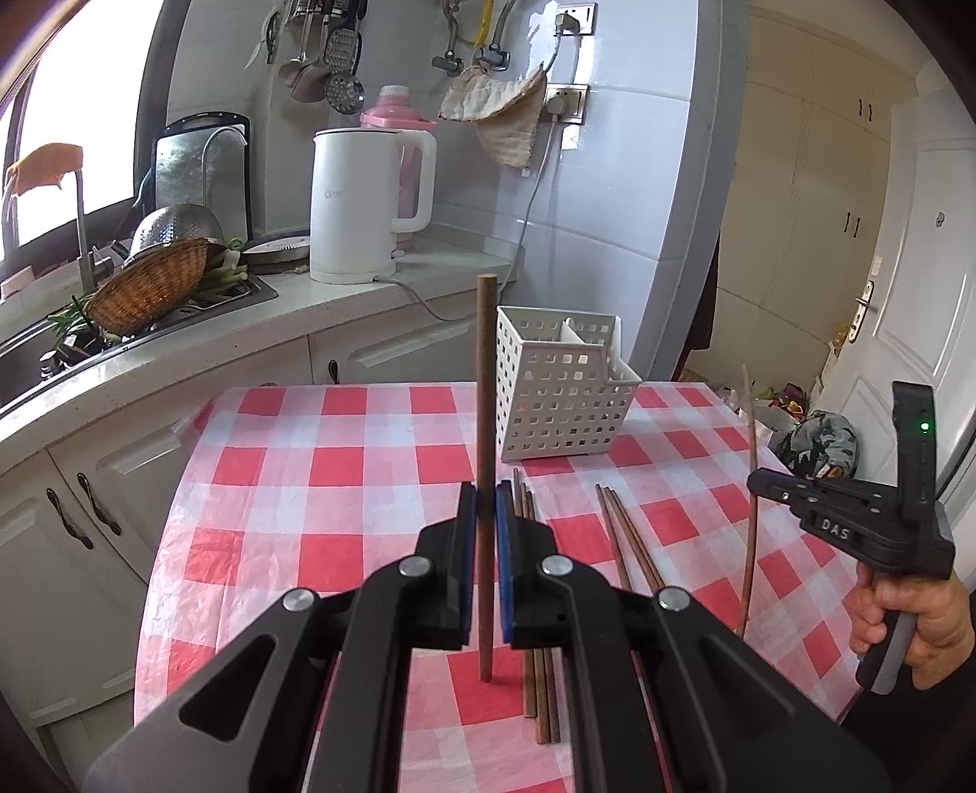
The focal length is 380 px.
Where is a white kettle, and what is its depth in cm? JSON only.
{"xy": [357, 224], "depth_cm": 50.4}
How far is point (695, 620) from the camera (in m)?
0.055
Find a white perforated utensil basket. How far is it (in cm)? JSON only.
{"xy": [567, 389], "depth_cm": 36.5}
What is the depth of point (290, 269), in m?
0.582
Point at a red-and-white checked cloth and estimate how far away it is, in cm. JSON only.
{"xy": [306, 485], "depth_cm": 33.7}
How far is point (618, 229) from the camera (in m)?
0.601
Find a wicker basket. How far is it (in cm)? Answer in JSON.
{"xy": [174, 282], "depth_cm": 34.8}
